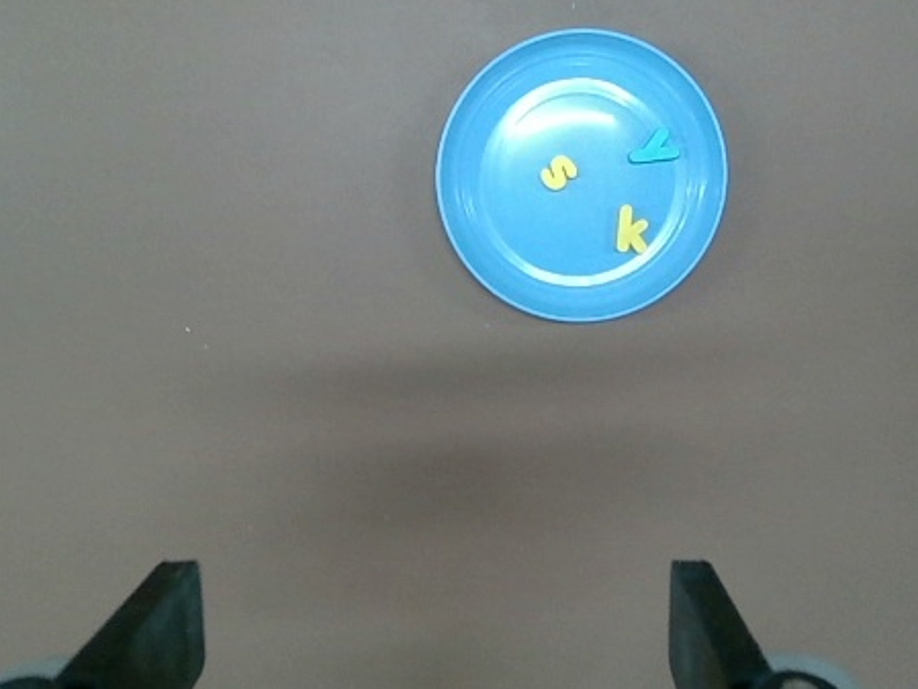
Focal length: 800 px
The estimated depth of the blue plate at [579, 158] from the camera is 551 mm.
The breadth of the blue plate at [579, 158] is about 196 mm.
